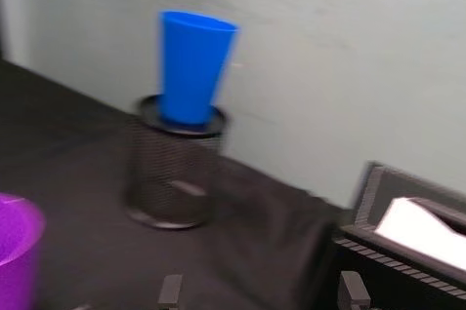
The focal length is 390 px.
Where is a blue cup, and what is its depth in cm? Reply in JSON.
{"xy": [196, 41], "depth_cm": 28.1}
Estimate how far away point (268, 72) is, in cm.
75.0
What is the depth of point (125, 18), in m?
0.853
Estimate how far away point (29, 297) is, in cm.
20.3
